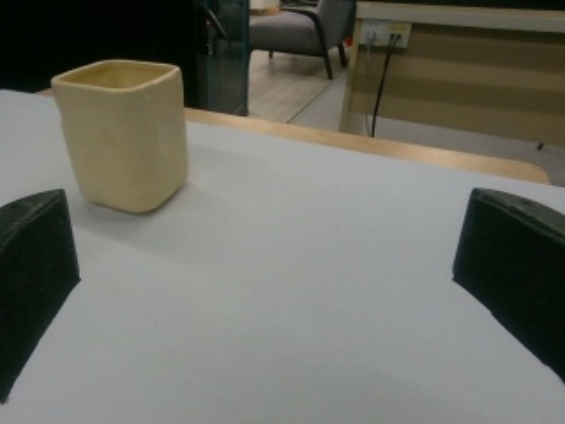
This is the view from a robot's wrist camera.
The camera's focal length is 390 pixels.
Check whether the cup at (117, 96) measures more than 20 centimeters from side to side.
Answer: No.
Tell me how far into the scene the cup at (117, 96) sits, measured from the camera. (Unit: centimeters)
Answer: Roughly 27 centimeters.
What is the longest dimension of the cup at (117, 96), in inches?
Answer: Roughly 5 inches.
